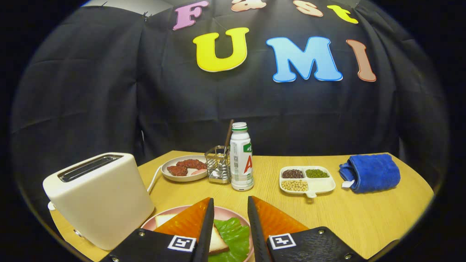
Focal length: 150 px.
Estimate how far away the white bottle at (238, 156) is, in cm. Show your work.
Actual size ≈ 5.9 cm
Edges: (229, 157), (252, 155)
Apparent size = √((252 - 229)² + (157 - 155)²) = 23 px
Depth = focal length × actual size / apparent size = 150 × 5.9 / 23 = 38.5 cm
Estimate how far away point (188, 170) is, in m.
0.548
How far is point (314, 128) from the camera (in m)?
0.646
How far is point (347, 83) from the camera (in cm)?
53.6
